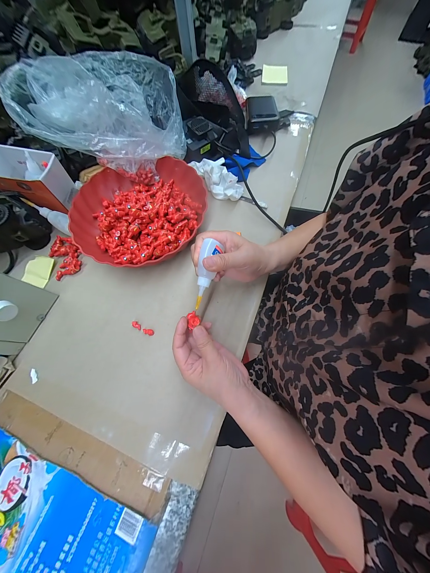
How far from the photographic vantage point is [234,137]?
0.441 metres

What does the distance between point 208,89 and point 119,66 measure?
22.0 centimetres

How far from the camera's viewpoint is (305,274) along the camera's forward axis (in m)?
0.231

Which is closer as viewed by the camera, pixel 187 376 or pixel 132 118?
pixel 187 376

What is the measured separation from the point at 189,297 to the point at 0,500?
0.344m

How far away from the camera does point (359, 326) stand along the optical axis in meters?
0.160

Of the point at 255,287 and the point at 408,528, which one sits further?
the point at 255,287

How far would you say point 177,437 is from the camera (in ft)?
0.808

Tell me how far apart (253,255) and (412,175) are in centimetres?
16.4

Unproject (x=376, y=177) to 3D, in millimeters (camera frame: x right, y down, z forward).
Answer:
(191, -129, 219)

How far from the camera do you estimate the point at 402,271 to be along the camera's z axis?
14.0 centimetres

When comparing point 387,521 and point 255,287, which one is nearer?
point 387,521

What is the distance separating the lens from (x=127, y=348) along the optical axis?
292mm

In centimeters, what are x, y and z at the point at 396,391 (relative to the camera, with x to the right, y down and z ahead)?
(11.8, 6.9, 12.1)

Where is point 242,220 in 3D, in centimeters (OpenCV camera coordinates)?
(5.6, -13.5, 37.7)

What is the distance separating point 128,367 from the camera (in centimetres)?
28.2

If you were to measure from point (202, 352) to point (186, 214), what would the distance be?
245 mm

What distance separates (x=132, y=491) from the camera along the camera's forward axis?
0.231 meters

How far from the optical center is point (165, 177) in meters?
0.396

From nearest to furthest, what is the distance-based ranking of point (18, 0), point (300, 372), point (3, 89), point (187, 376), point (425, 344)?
point (425, 344) < point (300, 372) < point (187, 376) < point (3, 89) < point (18, 0)

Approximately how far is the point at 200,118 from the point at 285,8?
80.4 centimetres

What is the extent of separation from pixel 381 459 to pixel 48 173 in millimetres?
559

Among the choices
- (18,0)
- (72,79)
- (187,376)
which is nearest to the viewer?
(187,376)
